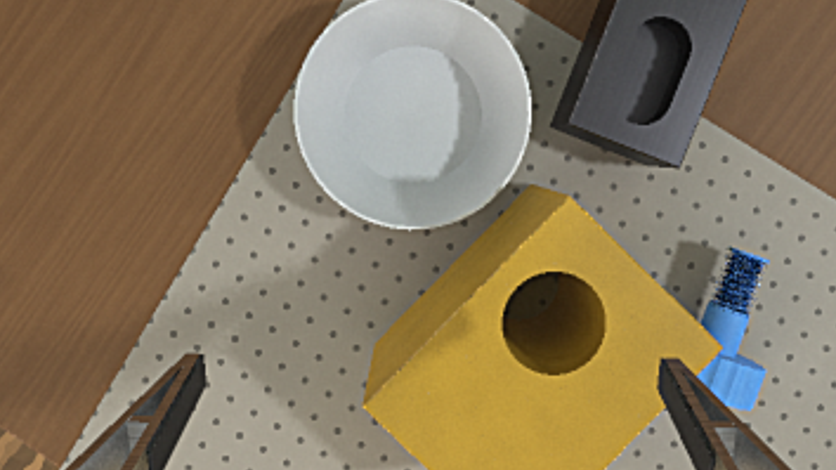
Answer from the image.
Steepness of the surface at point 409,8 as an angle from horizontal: 69°
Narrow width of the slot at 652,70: 2.1 cm
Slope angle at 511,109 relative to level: 67°
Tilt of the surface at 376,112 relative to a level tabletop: 0°
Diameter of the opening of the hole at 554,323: 3.2 cm
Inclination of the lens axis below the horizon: 84°
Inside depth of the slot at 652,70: 1.3 cm
